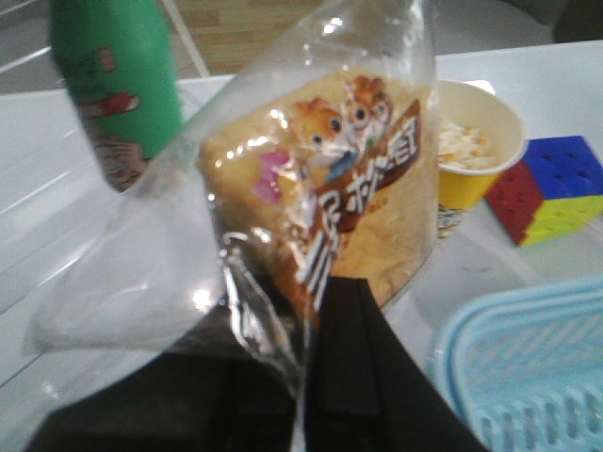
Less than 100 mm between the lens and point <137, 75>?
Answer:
No
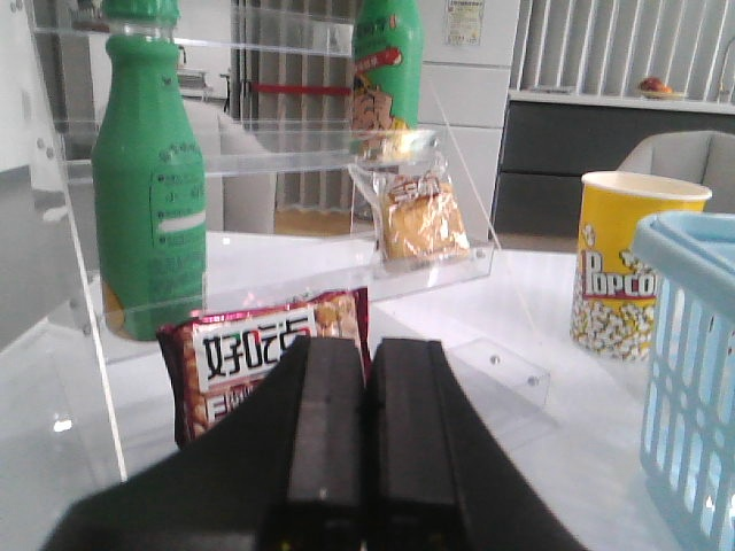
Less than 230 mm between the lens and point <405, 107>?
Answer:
No
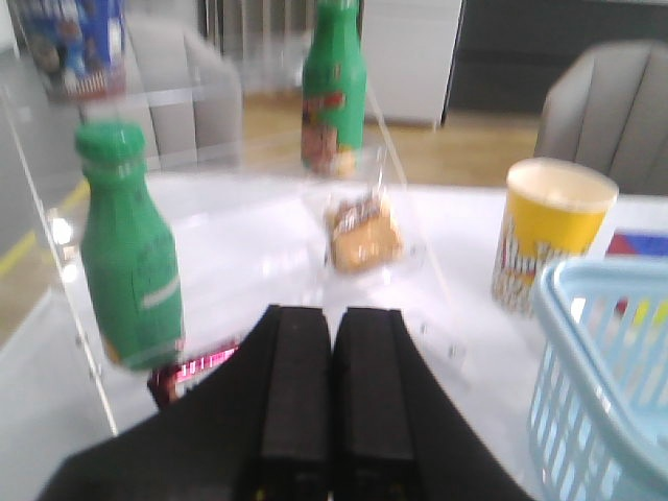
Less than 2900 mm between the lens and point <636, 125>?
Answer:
Yes
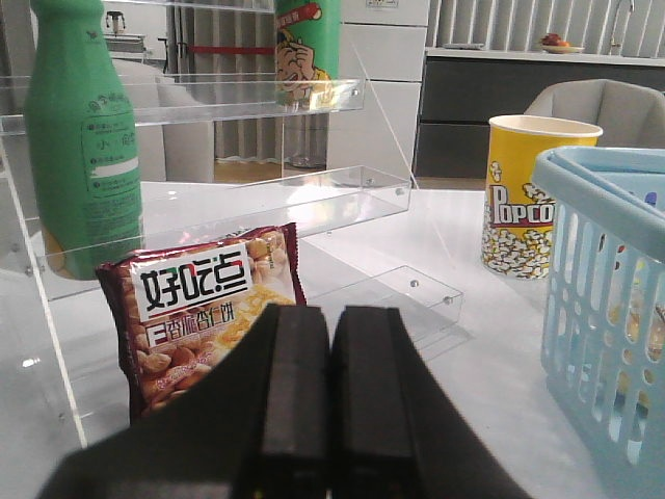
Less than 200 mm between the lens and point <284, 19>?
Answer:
No
